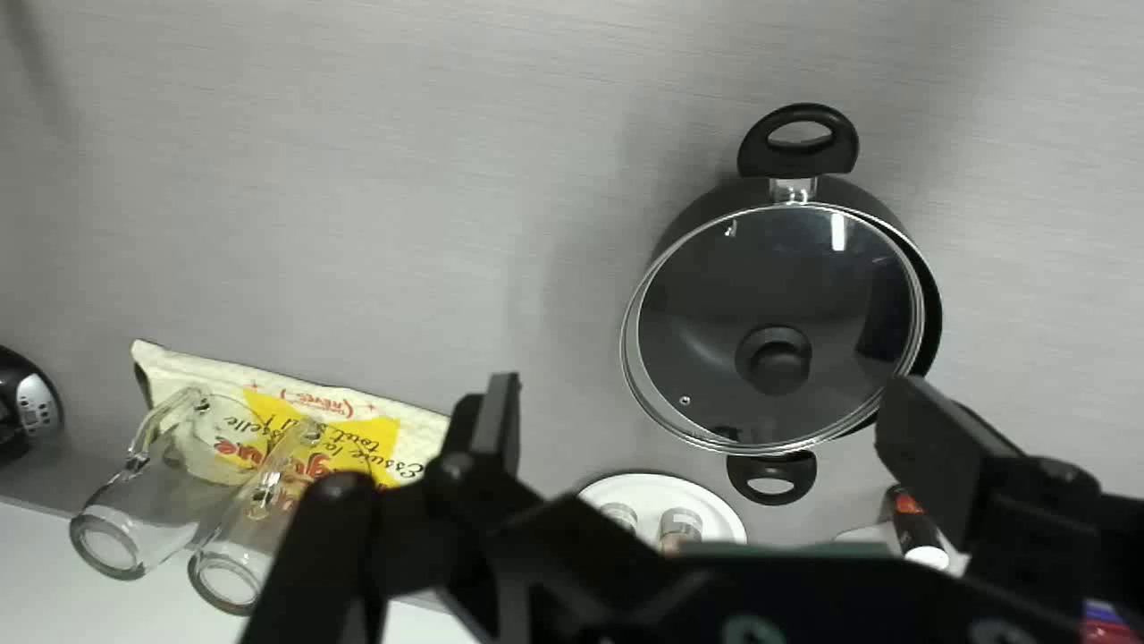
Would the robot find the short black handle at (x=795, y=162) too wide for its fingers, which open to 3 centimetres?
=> Yes
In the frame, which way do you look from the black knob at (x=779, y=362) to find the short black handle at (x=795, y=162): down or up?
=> Up
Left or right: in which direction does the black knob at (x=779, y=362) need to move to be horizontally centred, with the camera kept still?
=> Left
